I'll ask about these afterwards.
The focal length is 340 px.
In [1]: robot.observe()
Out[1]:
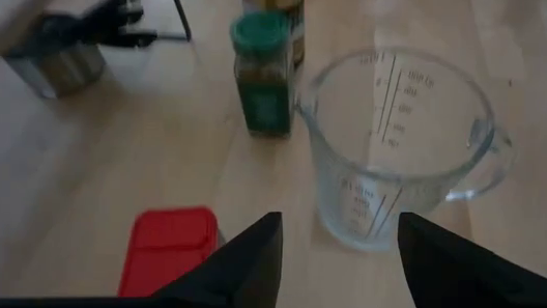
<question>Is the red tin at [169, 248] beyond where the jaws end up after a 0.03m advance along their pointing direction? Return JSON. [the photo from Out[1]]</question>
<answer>{"estimate": true}</answer>
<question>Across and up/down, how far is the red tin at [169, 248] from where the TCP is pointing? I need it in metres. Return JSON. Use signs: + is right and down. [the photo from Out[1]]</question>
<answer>{"right_m": -0.086, "down_m": 0.045}</answer>
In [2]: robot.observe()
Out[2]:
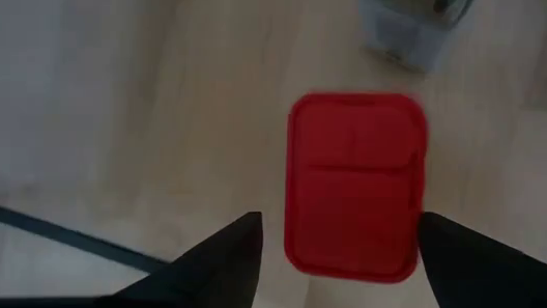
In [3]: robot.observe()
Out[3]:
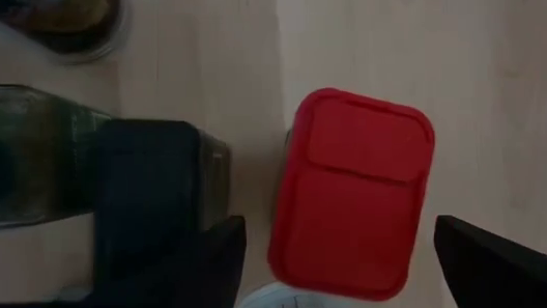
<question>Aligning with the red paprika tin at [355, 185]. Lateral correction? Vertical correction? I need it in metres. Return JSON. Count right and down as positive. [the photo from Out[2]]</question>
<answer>{"right_m": 0.005, "down_m": -0.012}</answer>
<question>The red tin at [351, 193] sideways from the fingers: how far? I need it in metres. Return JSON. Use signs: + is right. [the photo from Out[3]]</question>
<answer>{"right_m": 0.003}</answer>
